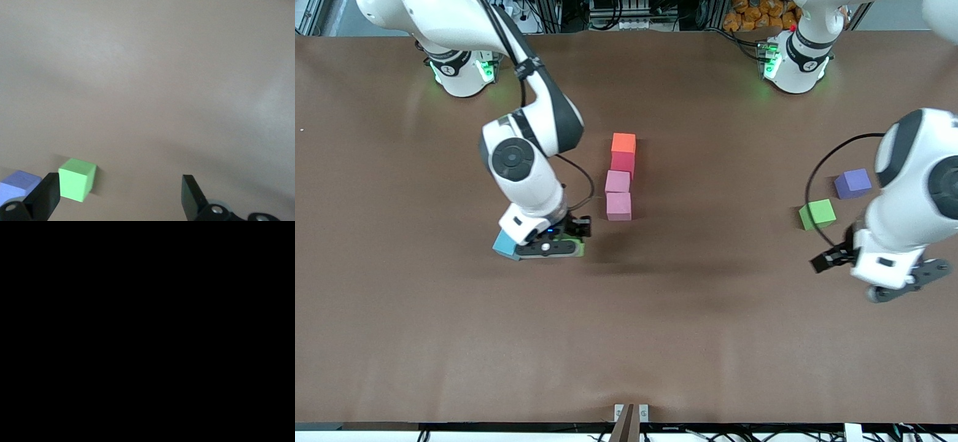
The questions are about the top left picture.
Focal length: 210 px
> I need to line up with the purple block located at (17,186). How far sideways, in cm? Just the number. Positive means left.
24.3
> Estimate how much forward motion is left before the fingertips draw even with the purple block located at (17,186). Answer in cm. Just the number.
27.1
